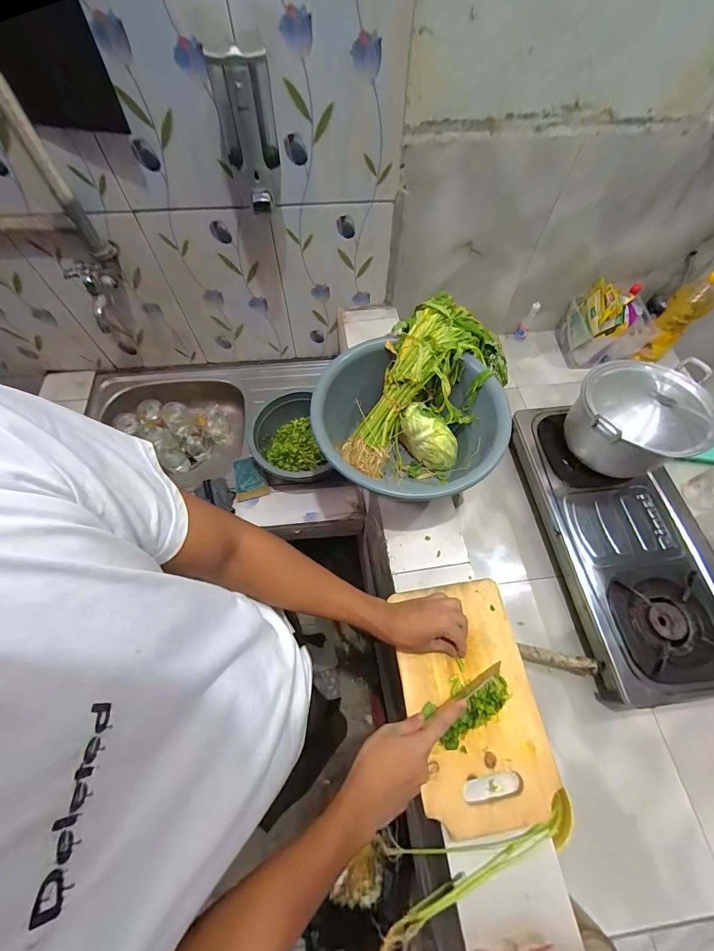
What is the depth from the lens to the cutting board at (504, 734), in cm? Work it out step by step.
Opposite edges: (453, 585), (499, 835)
Physical size across the view ≈ 36.0 cm
Size in the image = √((499 - 453)² + (835 - 585)²) = 254 px
Focal length ≈ 360 px
Distance = focal length × physical size / size in the image = 360 × 36.0 / 254 = 51.0 cm
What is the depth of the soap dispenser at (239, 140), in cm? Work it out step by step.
Opposite edges: (234, 46), (261, 212)
Physical size across the view ≈ 25.7 cm
Size in the image = √((261 - 234)² + (212 - 46)²) = 168 px
Distance = focal length × physical size / size in the image = 360 × 25.7 / 168 = 55.1 cm
